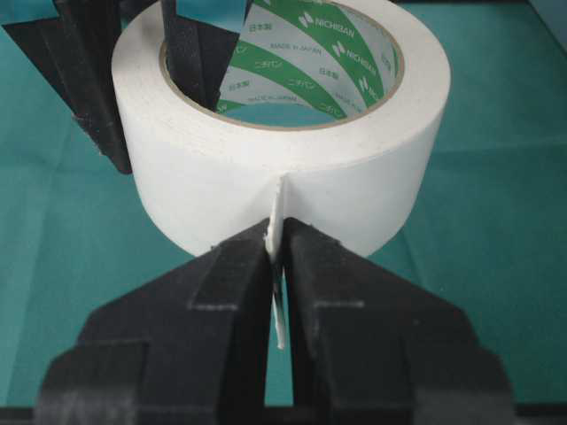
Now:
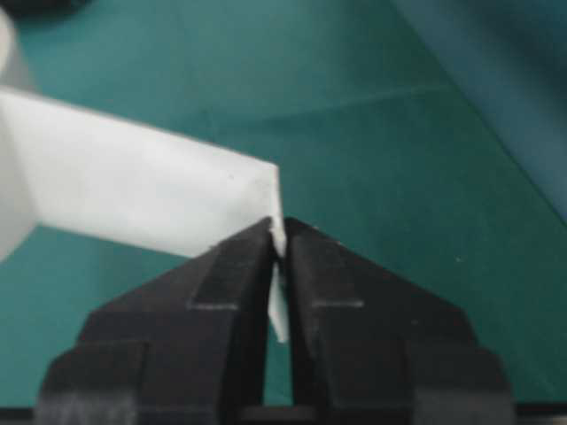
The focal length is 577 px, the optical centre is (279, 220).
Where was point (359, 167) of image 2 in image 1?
[538, 218]
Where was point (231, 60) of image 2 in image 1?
hidden
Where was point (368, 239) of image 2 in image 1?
[549, 293]
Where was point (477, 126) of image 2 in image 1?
out of view
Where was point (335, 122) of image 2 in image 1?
[514, 168]
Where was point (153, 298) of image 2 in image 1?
on the gripper
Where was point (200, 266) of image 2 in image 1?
on the gripper
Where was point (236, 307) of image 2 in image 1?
on the gripper
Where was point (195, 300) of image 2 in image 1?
on the gripper
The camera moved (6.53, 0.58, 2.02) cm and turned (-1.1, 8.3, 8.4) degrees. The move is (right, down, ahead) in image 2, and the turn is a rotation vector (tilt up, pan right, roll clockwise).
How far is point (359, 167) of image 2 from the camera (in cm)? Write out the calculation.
In image 1: (538, 218)
Lens distortion: small
With the camera's turn undone = (538, 218) rotated by (1.1, -8.3, -8.4) degrees = (440, 177)
Disparity in x = 440 - 359 = 81 px
Pixels from centre = 440 - 279 = 161 px
Depth = (focal length · move right - pixels from centre · move ahead) / disparity = (577 · 6.53 - 161 · 2.02) / 81 = (3767.81 - 325.22) / 81 = 3442.59 / 81 = 42.5 cm
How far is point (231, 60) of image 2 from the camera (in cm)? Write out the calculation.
In image 1: hidden, so can't triangulate
Depth ≈ 50.7 cm
